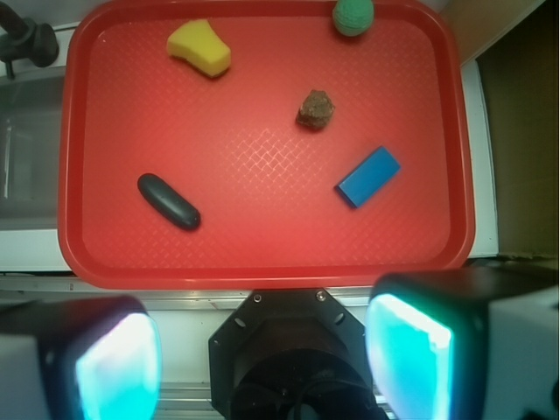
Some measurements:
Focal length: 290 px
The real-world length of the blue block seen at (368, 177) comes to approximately 0.06 m.
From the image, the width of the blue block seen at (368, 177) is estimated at 0.03 m.
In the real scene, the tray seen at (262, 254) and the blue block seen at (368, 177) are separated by 0.13 m, point to point.
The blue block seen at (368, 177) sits 0.27 m from the camera.
